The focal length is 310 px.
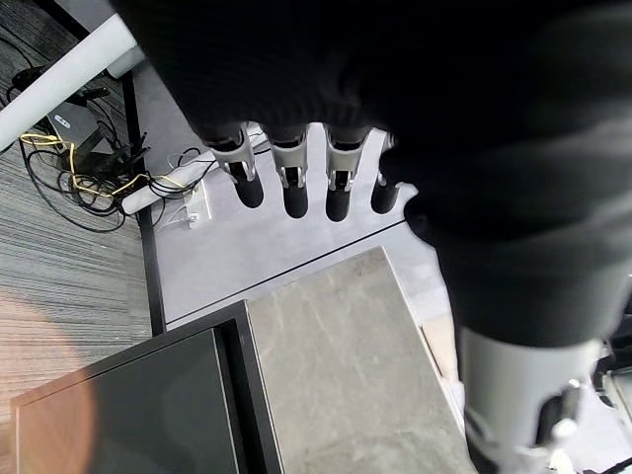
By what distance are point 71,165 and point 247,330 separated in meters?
0.87

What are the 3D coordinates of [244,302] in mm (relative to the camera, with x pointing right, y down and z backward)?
(-91, 55, -356)

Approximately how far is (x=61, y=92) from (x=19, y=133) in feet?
0.53

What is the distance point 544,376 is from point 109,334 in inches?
38.12

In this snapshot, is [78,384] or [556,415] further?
[78,384]

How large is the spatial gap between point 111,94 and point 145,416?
1182 mm

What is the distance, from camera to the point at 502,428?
0.09 meters

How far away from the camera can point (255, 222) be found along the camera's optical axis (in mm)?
903

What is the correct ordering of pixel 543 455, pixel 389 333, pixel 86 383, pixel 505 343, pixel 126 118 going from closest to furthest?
pixel 505 343
pixel 543 455
pixel 389 333
pixel 86 383
pixel 126 118

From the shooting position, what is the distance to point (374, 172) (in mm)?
838

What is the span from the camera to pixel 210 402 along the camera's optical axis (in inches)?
13.31

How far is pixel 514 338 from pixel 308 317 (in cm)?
27.4

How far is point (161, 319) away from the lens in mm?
909

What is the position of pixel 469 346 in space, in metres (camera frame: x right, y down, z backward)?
(0.035, 0.022, -0.074)

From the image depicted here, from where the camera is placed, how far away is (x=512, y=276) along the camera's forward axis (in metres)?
0.06

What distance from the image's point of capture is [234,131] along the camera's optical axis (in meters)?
0.11

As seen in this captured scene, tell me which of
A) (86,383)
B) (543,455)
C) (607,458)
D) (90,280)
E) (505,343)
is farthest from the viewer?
(90,280)

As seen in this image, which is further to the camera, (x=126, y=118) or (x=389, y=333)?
(x=126, y=118)

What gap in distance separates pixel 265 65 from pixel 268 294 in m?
0.30

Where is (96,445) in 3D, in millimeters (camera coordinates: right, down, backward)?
(-272, 228, -368)

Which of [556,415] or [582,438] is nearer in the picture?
[556,415]

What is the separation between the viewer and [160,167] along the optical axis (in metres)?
1.01

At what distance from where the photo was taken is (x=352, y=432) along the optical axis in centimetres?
29.2
